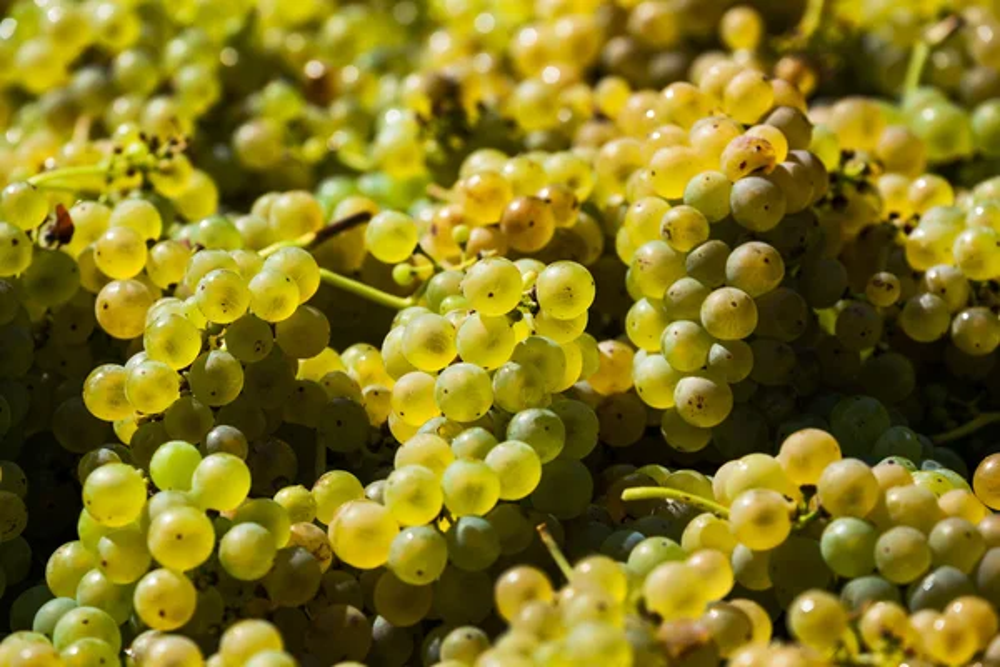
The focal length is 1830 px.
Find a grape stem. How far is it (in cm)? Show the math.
Location: (319, 234)
Edge pixels: (260, 255), (370, 215)
Span in the image = sqrt((370 - 260)^2 + (255 - 215)^2) = 117 px
True span: about 2.9 cm
Distance = focal length * true span / span in the image = 1830 * 2.9 / 117 = 45.4 cm
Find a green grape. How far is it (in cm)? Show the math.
Location: (362, 534)
Edge pixels: (360, 567), (365, 501)
Span in the image = sqrt((365 - 360)^2 + (567 - 501)^2) = 66 px
True span: about 1.3 cm
Distance = focal length * true span / span in the image = 1830 * 1.3 / 66 = 36.0 cm
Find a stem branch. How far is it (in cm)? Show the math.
Location: (675, 497)
Edge pixels: (625, 489), (727, 509)
Span in the image = sqrt((727 - 625)^2 + (509 - 489)^2) = 104 px
True span: about 2.1 cm
Distance = focal length * true span / span in the image = 1830 * 2.1 / 104 = 37.0 cm
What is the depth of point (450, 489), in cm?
36.7
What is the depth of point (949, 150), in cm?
50.8
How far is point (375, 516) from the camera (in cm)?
36.7
